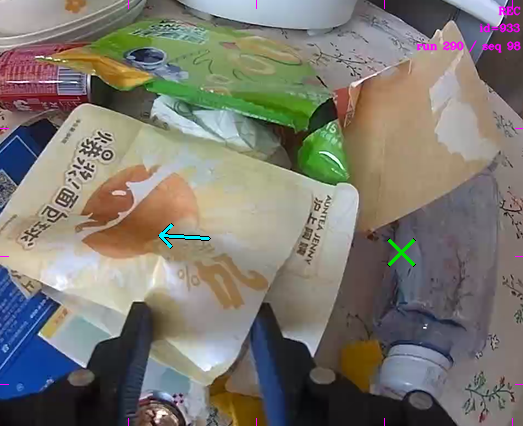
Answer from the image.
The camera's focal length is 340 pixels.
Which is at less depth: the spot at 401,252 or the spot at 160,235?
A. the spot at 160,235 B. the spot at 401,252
A
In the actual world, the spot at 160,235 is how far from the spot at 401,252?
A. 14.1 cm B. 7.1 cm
A
